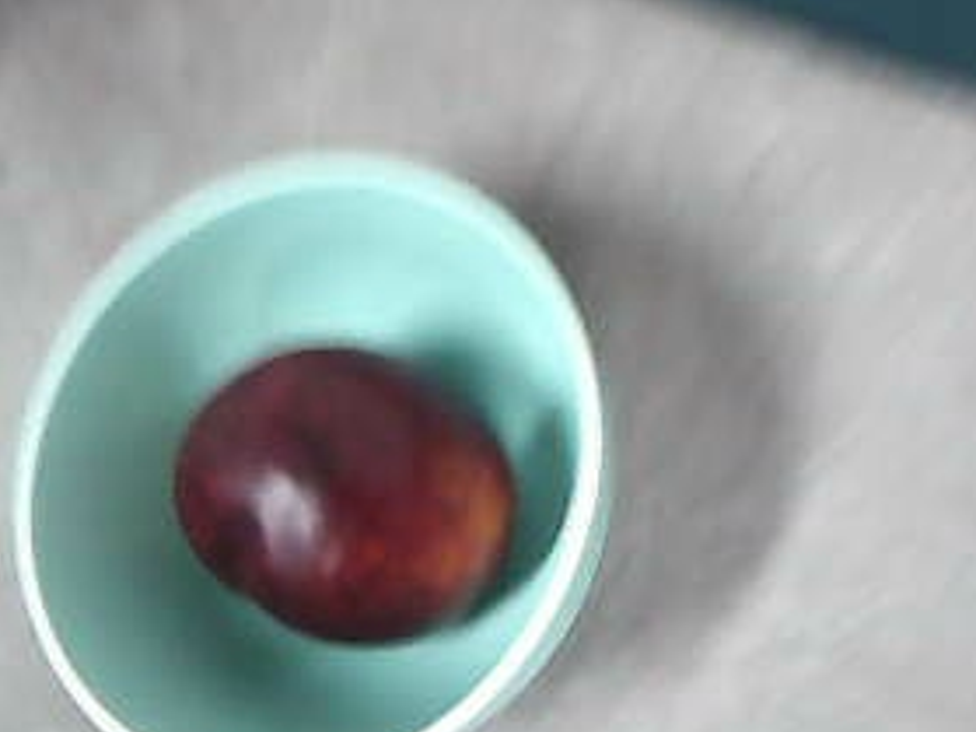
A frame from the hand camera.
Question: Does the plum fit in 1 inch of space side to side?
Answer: no

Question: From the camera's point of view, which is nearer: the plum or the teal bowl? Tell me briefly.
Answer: Should be the plum.

